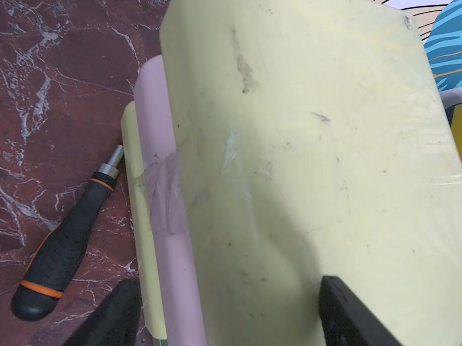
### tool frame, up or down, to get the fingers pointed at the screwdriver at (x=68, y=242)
down

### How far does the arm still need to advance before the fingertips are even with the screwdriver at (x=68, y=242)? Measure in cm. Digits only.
10.3

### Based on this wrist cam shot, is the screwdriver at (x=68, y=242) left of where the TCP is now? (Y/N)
Y

